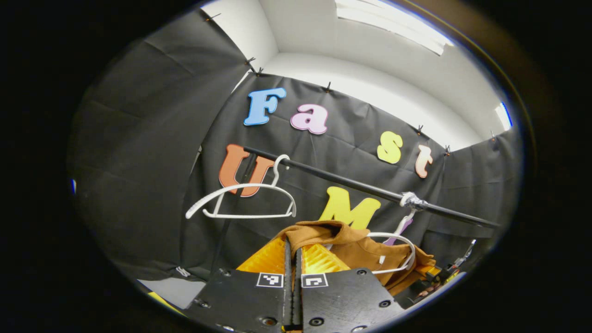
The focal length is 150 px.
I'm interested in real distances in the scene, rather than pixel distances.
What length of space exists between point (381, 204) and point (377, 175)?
18.4cm

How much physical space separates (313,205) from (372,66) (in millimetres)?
2232

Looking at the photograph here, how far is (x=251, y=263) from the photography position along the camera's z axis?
7.9 cm

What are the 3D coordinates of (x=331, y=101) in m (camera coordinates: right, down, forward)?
(0.247, -0.507, 0.862)

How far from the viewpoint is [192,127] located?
68.3cm

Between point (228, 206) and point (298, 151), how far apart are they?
520 millimetres

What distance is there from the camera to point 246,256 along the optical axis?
0.672m

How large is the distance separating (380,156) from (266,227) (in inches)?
30.38

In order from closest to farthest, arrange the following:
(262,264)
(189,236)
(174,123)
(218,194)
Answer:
(262,264), (218,194), (174,123), (189,236)

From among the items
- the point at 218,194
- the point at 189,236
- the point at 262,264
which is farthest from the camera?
the point at 189,236

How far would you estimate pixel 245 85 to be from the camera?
2.898 feet

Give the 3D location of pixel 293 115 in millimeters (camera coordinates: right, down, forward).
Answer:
(-6, -361, 831)

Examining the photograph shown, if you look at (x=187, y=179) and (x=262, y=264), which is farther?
(x=187, y=179)

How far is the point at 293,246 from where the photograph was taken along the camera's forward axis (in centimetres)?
10.7

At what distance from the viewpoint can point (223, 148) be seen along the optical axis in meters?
0.799

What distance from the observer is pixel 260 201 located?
28.83 inches

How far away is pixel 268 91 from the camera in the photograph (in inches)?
34.09

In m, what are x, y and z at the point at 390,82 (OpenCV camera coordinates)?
(1.285, -1.322, 1.325)

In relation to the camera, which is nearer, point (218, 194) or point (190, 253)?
point (218, 194)

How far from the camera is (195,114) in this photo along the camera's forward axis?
66.9cm

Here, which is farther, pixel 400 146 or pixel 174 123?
pixel 400 146

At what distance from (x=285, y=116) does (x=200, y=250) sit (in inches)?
45.30

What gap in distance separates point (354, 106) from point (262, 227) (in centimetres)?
99.8
